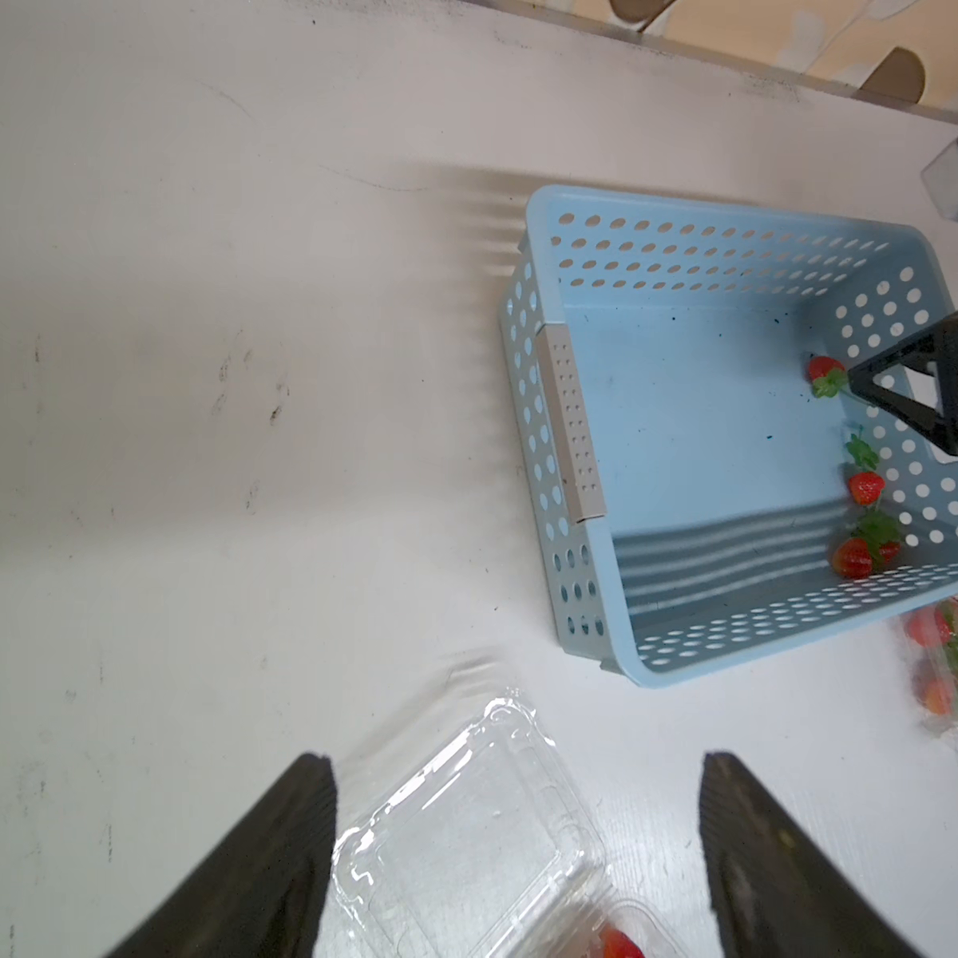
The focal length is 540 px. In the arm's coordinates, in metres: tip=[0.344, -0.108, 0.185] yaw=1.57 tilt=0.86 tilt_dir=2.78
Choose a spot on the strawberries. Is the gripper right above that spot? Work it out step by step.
Strawberries: pixel (865, 487)
Spot straight below the gripper: (380, 710)
Error right in the image ≈ 0.316 m
Error up in the image ≈ 0.125 m
Image right, in the arm's axes = (cos(yaw), sin(yaw)) = (cos(1.57), sin(1.57)) = (0.001, 1.000)
Image up, in the arm's axes = (-sin(yaw), cos(yaw)) = (-1.000, 0.001)
Move = error right · image right + error up · image up = 0.316 · (0.001, 1.000) + 0.125 · (-1.000, 0.001) = (-0.125, 0.316) m
Target = tip + move = (0.344, -0.108) + (-0.125, 0.316) = (0.219, 0.208) m
Length of the move = √((-0.125)² + 0.316²) = 0.340 m
Lined up (within 0.02 m)? 0.340 ≥ 0.02, so no
